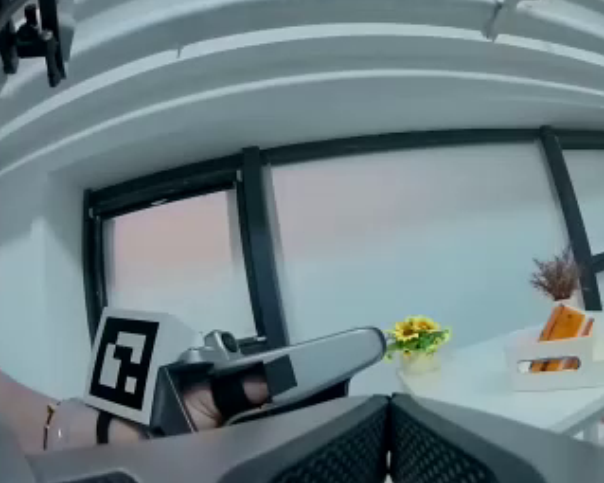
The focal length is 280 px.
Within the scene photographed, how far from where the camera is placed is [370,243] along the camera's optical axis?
131.8 centimetres

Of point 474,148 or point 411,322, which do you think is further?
point 474,148

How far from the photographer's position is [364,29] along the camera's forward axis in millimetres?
1040

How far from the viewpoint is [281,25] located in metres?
0.956

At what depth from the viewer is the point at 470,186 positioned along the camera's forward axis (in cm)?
131.5

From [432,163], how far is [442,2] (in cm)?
77.3

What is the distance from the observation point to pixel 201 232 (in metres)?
1.422

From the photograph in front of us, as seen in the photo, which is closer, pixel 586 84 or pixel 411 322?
pixel 411 322

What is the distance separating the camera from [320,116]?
125.3 centimetres

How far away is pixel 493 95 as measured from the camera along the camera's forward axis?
1.067 meters

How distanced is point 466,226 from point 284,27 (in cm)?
120.1

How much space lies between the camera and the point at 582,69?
0.984 meters

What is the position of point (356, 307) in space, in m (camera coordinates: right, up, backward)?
(0.241, -0.303, -1.266)

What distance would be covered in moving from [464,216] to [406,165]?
0.408 meters

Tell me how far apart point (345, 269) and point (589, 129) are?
6.250 feet

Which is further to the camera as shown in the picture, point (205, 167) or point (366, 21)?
point (205, 167)

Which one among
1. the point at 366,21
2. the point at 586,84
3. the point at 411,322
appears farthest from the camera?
the point at 586,84

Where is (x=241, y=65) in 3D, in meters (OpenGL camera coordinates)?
(-0.294, 0.746, -1.178)

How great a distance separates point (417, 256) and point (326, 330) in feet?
1.810

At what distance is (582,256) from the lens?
1.070 meters

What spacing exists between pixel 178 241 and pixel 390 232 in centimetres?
102.6

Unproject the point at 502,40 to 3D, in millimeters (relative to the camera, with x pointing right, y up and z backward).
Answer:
(866, 995, -976)

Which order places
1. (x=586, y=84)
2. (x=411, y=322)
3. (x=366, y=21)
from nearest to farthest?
(x=411, y=322)
(x=366, y=21)
(x=586, y=84)
